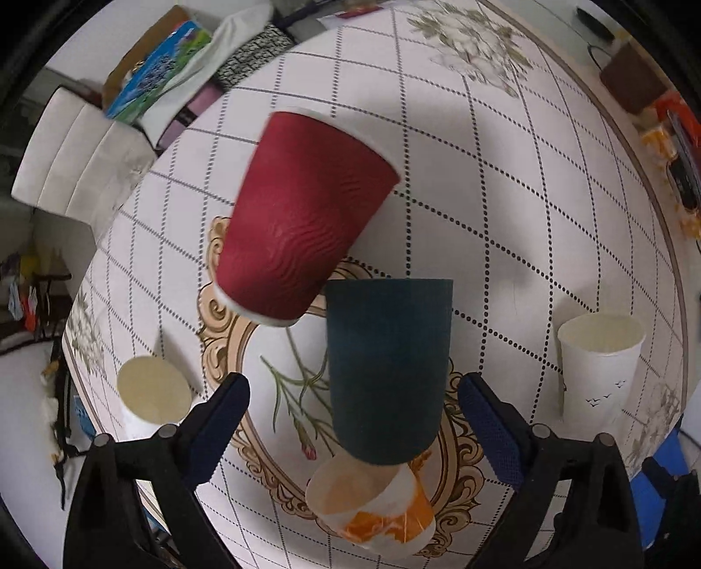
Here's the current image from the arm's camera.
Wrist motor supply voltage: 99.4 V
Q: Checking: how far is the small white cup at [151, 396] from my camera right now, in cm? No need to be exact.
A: 17 centimeters
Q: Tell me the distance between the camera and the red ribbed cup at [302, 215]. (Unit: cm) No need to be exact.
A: 13 centimeters
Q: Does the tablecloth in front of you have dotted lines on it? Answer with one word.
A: Yes
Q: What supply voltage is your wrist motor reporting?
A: My wrist motor is reporting a supply voltage of 99.4 V.
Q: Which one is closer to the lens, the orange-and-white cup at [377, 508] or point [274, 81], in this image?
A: the orange-and-white cup at [377, 508]
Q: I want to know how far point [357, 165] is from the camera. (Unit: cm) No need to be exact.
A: 12 centimeters
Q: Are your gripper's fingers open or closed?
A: My gripper's fingers are open.
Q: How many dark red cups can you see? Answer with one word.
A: One
